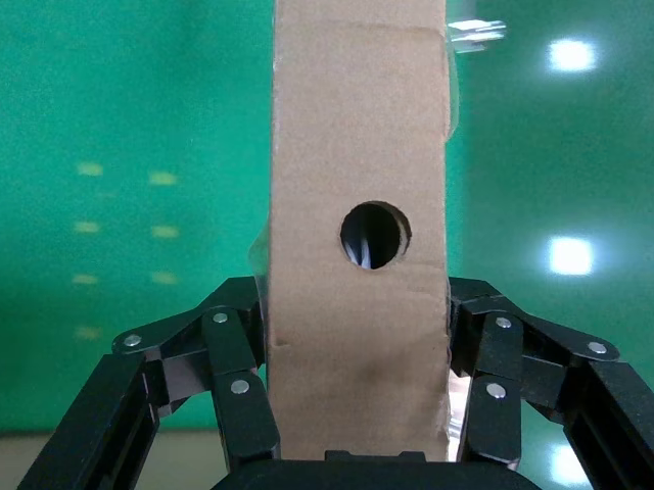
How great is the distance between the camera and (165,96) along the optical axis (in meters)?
0.504

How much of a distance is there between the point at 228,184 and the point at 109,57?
0.630ft

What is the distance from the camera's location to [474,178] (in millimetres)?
591

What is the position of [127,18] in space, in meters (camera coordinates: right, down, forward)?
(-0.229, -0.259, 0.510)

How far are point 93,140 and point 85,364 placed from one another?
0.775 feet

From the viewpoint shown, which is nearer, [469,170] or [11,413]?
[11,413]

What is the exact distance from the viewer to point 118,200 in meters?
0.475

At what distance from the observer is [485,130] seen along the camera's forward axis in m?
0.605

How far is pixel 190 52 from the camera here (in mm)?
519

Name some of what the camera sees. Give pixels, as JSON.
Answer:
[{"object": "cardboard box", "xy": [360, 225]}]

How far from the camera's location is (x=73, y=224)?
460 millimetres

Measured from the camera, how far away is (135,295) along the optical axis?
0.463 m

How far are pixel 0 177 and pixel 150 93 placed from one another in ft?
0.577

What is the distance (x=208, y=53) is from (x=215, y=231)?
0.213 meters

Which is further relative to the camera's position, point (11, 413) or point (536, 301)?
point (536, 301)

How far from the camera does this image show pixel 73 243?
17.99 inches

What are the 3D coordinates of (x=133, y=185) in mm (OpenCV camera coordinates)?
(-209, -65, 481)
